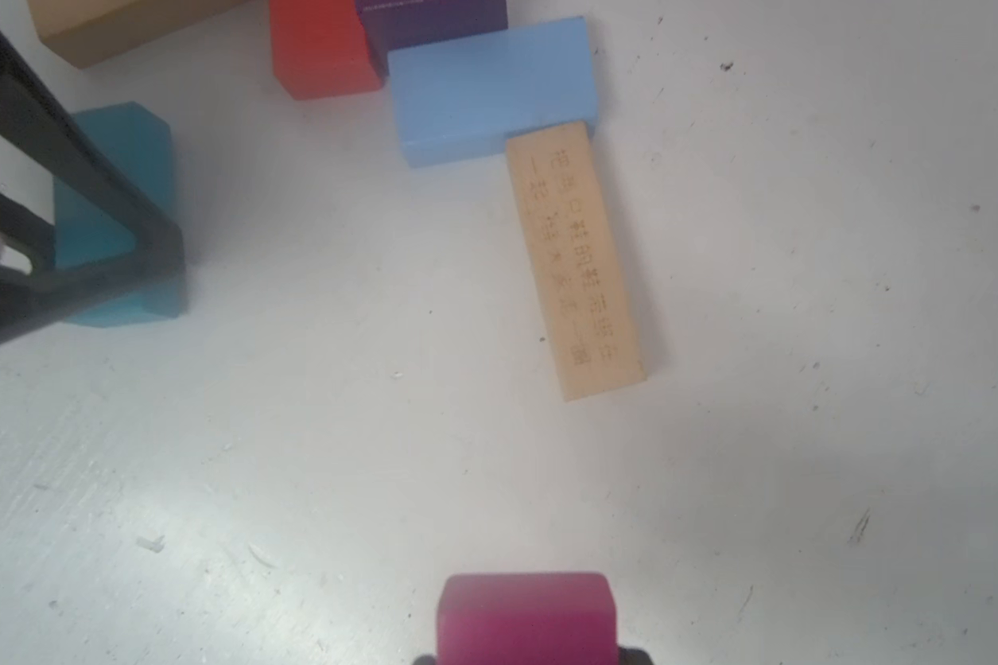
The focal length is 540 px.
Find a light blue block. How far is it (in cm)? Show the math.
Position in the image: (483, 87)
Opposite edges: (395, 111), (592, 74)
Size in the image = √((592 − 395)² + (111 − 74)²) = 200 px
Real size ≈ 5.8 cm
Distance from the camera = focal length × real size ÷ size in the image = 540 × 5.8 ÷ 200 = 15.7 cm
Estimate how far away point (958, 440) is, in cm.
15.4
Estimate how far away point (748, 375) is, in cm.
15.9
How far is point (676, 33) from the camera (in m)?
0.168
